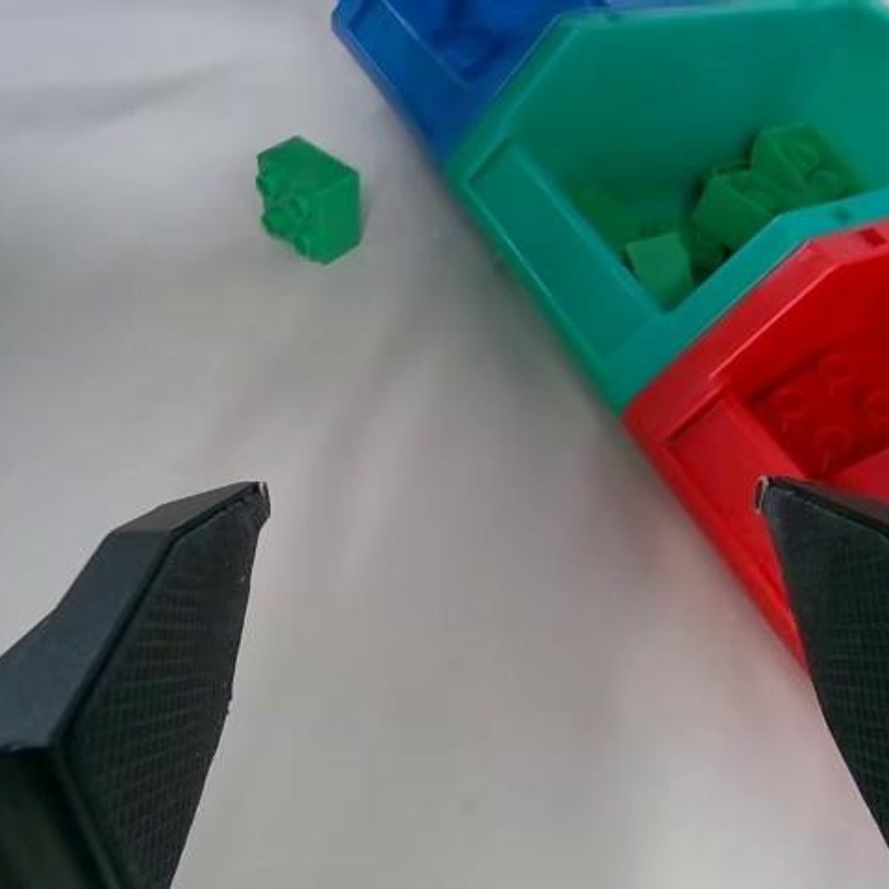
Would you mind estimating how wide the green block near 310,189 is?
That'd be about 0.039 m.

